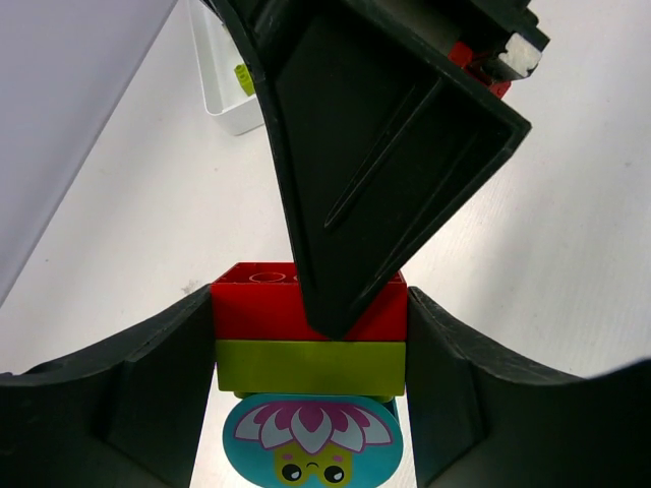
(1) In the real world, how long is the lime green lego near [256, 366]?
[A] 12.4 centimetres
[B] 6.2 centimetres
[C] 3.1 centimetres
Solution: B
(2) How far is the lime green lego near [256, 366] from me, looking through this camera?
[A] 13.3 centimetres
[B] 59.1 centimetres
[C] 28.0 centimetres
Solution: A
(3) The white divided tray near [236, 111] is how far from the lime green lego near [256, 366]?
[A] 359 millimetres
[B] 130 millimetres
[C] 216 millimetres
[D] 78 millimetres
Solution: A
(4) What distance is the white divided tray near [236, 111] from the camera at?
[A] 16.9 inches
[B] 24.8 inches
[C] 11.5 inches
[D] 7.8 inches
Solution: A
